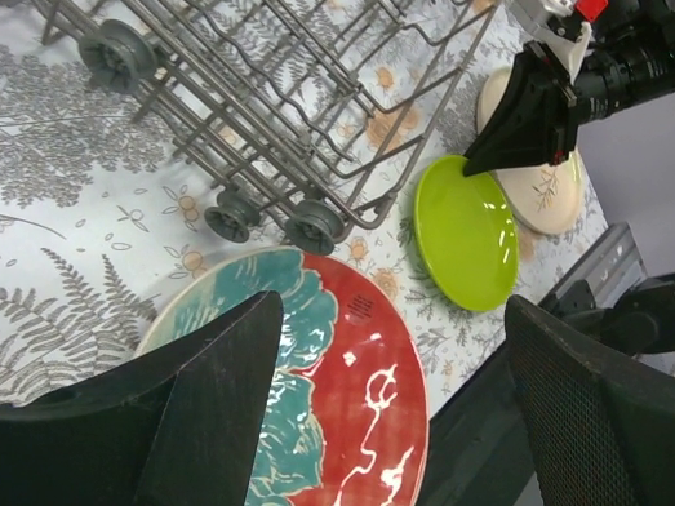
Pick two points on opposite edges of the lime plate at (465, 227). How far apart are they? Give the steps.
Actual span ≈ 15.0 cm
Edge pixels: (441, 159), (491, 308)
Span in pixels = √((491 − 441)² + (308 − 159)²) = 157 px
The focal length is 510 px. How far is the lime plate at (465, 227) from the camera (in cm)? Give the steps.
Distance from the camera = focal length × actual span / span in pixels = 510 × 15.0 / 157 = 48.7 cm
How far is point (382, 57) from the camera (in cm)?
47.4
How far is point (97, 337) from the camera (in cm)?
26.7
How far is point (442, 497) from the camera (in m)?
0.406
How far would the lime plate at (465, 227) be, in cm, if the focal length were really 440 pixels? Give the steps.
Distance from the camera = focal length × actual span / span in pixels = 440 × 15.0 / 157 = 42.0 cm
